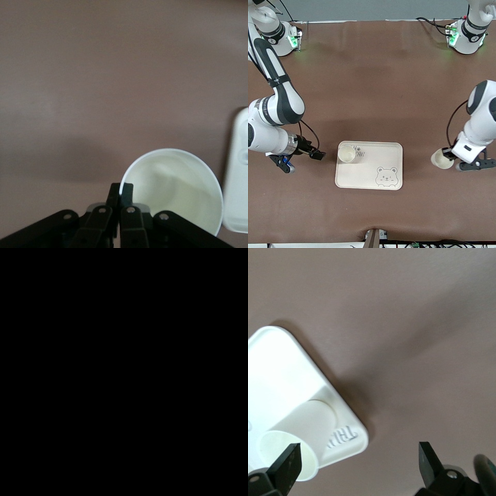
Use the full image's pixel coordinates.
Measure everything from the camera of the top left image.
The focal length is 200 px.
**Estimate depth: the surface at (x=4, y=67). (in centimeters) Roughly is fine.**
about 34 cm

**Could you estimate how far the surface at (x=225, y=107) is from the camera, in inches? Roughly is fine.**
about 14 in

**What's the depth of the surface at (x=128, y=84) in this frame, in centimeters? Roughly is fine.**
about 34 cm

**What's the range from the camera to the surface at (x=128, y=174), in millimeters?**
about 174 mm

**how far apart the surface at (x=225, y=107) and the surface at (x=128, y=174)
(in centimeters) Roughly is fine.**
about 25 cm

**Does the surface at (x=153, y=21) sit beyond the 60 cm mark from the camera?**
no

